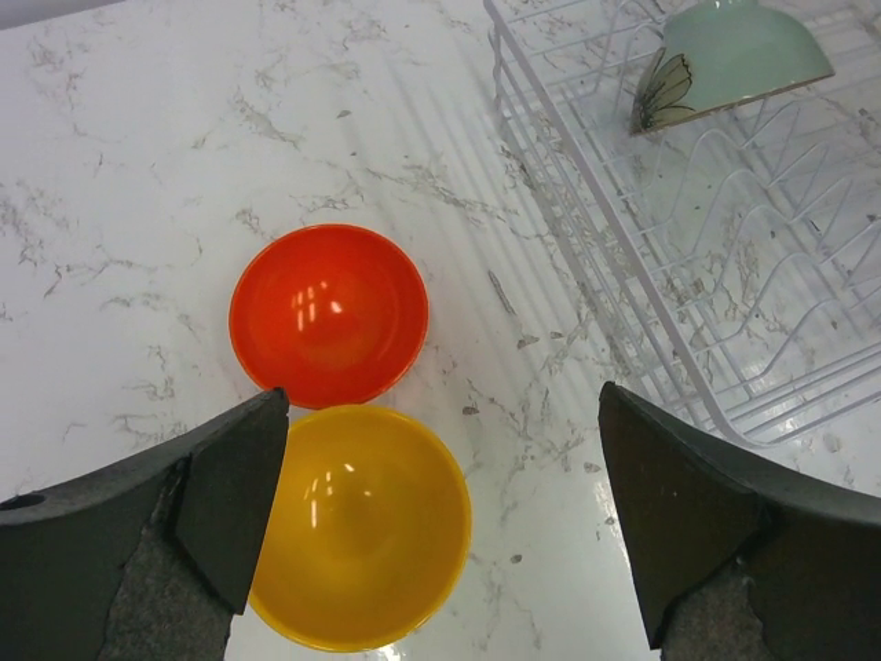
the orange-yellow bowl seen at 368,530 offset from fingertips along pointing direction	2.2 cm
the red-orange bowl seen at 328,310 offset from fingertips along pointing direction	14.6 cm
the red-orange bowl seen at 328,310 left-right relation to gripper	left
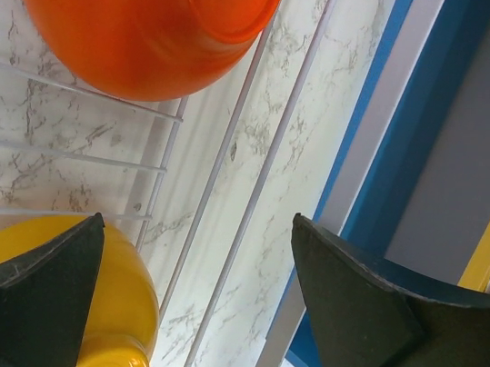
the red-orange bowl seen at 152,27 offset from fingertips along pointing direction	3.1 cm
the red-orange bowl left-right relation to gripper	left
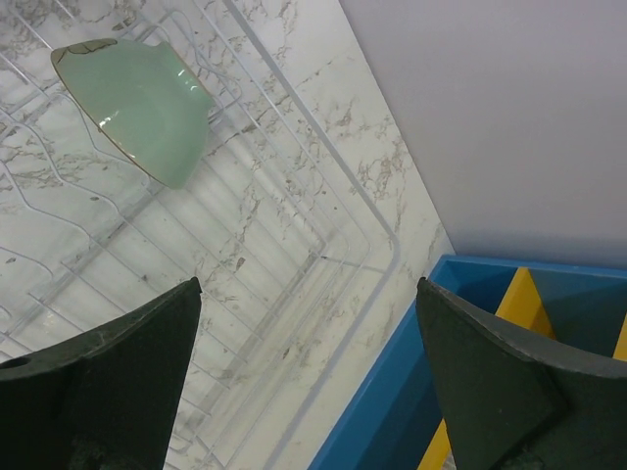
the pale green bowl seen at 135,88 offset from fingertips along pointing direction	14.3 cm
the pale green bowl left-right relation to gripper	left
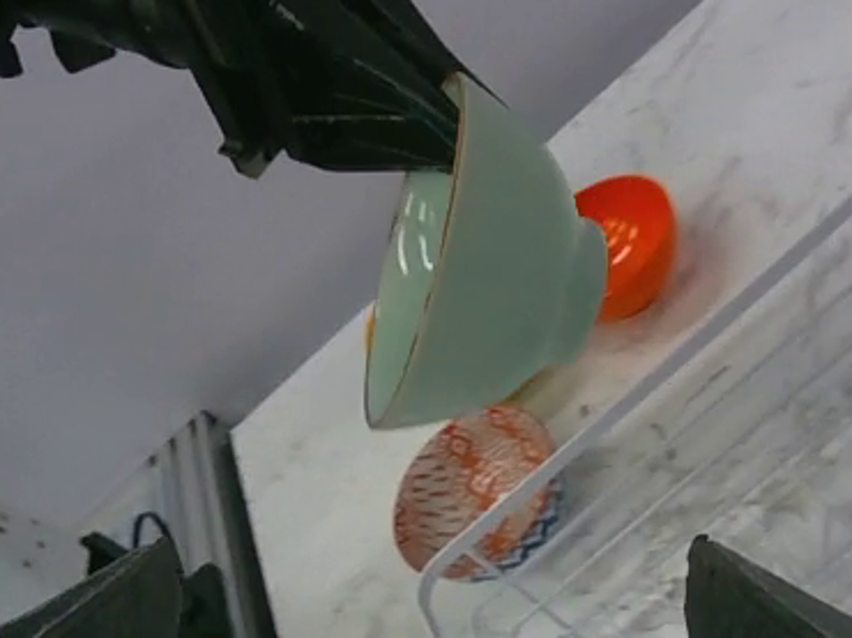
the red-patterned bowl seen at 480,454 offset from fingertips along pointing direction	29.6 cm
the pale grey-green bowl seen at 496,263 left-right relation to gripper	right
